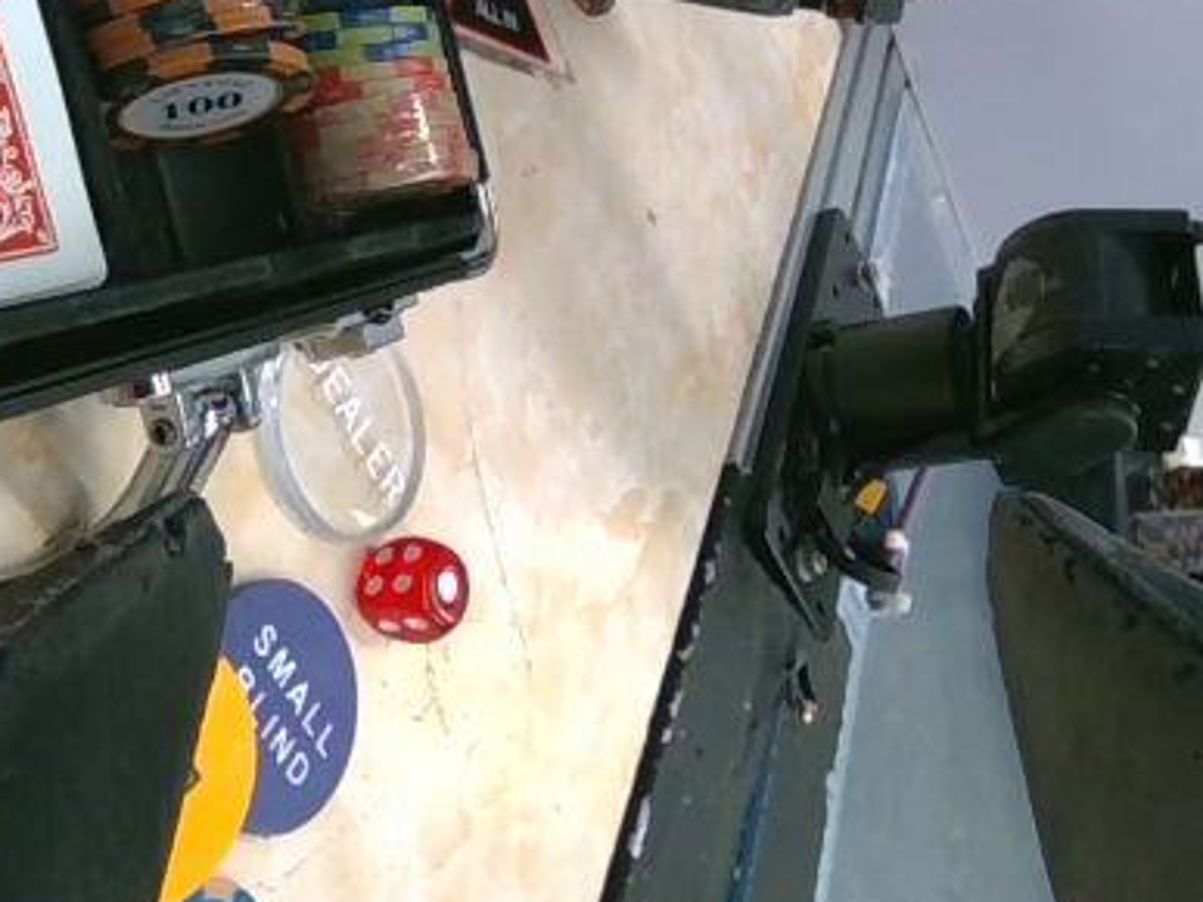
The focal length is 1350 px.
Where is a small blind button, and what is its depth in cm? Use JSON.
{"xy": [287, 701], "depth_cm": 26.0}
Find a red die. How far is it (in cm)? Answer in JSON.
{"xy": [411, 586], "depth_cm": 28.5}
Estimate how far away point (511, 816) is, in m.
0.33
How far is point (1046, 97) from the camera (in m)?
0.79
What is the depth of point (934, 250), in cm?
78.5
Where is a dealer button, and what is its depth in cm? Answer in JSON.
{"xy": [340, 440], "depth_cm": 28.4}
